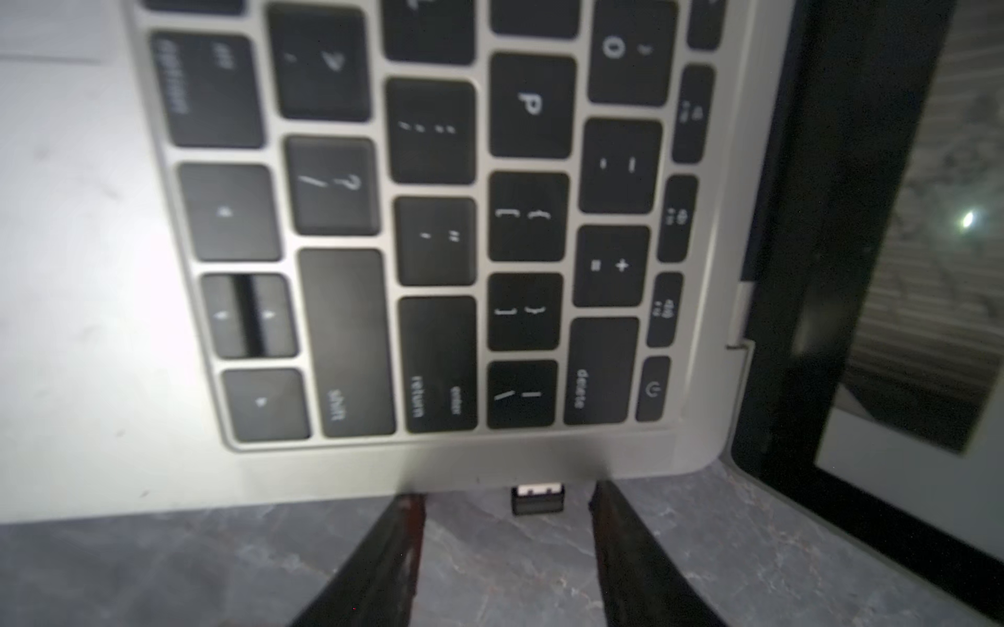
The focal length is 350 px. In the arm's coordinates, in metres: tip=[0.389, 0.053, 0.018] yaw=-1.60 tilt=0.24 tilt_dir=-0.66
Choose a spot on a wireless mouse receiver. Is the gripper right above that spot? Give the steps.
Wireless mouse receiver: at (537, 498)
Going straight down, the gripper lands at: (505, 500)
Offset right in the image ≈ 0.009 m
Offset up in the image ≈ 0.002 m
Image right, in the arm's axes = (cos(yaw), sin(yaw)) = (cos(-1.60), sin(-1.60)) = (-0.029, -1.000)
Image up, in the arm's axes = (-sin(yaw), cos(yaw)) = (1.000, -0.029)
Move = offset right × image right + offset up × image up = 0.009 × (-0.029, -1.000) + 0.002 × (1.000, -0.029) = (0.002, -0.009) m
Target = tip + move = (0.389, 0.053) + (0.002, -0.009) = (0.391, 0.044) m
Distance to move = √(0.002² + (-0.009)²) = 0.009 m
Lined up (within 0.02 m)? 0.009 < 0.02, so yes
